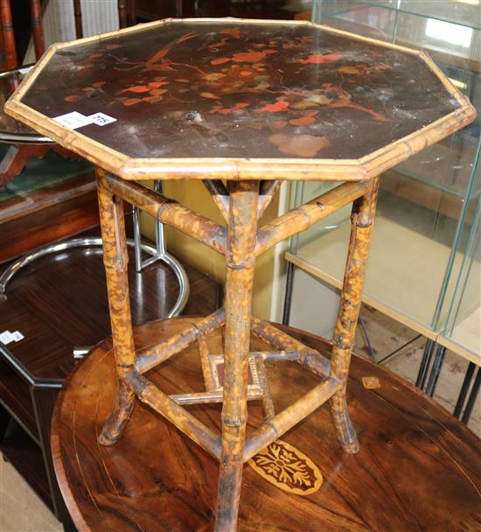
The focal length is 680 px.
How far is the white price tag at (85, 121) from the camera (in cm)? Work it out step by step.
Endpoints: (53, 118), (116, 121)
Real span ≈ 8.0 cm
Span in pixels = sqrt((116 - 53)^2 + (121 - 118)^2) = 63 px
Depth = focal length * real span / span in pixels = 680 * 8.0 / 63 = 86.3 cm
